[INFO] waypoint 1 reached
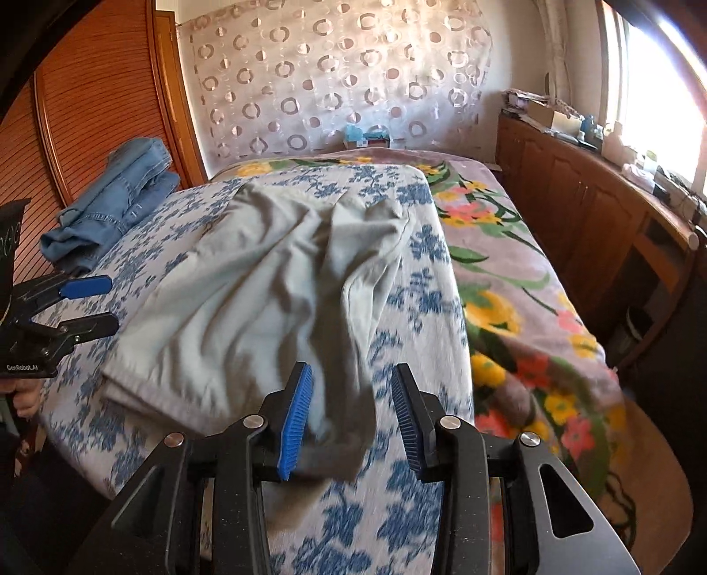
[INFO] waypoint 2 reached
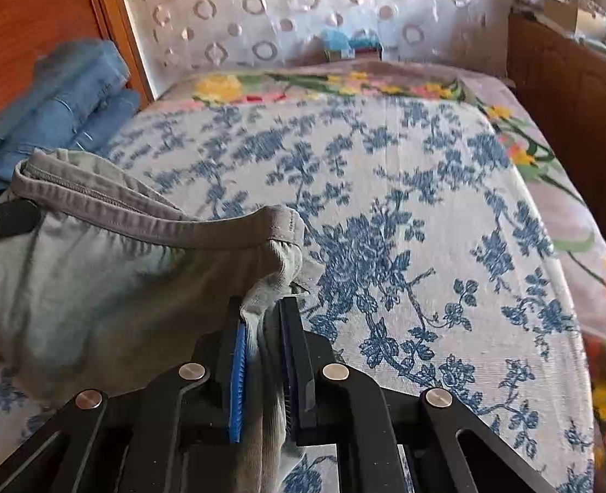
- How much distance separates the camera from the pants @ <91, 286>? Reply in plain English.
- I'd estimate 15.7 centimetres.
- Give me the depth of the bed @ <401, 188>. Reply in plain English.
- Around 27.4 centimetres.
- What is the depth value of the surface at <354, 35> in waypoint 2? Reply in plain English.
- I'd estimate 172.3 centimetres.
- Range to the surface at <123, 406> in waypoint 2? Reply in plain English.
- The camera is 6.6 centimetres from the surface at <123, 406> in waypoint 2.
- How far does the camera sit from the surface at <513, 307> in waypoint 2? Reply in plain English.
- Roughly 18.7 centimetres from the viewpoint.
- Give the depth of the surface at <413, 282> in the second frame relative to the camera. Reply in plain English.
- Looks like 20.4 centimetres.
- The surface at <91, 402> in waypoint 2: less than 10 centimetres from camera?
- Yes
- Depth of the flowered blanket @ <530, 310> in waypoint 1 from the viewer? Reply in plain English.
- Maybe 51.7 centimetres.
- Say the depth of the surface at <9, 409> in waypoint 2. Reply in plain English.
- It's roughly 14.8 centimetres from the lens.
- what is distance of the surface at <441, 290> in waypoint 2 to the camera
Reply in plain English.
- 19.9 centimetres, roughly.
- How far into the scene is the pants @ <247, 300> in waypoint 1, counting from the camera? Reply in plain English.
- I'd estimate 19.2 centimetres.
